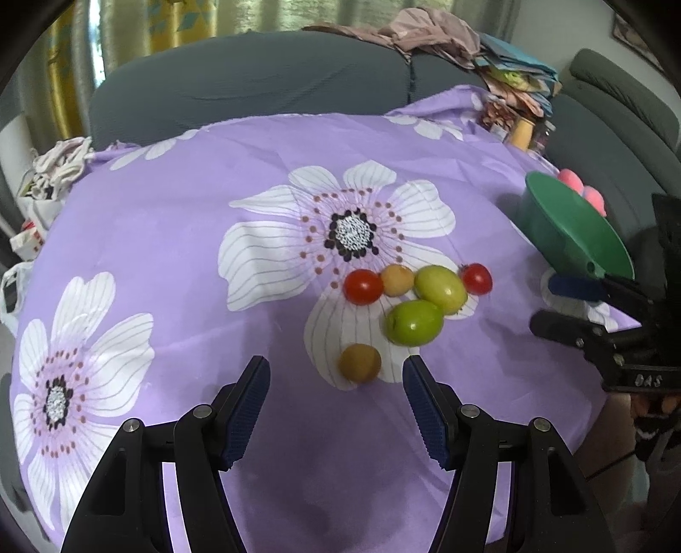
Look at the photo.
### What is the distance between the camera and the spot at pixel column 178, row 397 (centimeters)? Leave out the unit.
13.0

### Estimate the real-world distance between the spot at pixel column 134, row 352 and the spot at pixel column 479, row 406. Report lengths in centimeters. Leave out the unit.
24.9

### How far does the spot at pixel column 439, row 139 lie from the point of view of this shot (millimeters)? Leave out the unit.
423

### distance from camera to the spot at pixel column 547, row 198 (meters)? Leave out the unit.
0.286

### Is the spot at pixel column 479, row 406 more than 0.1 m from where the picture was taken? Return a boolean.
true

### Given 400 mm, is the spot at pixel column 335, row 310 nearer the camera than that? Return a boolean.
true

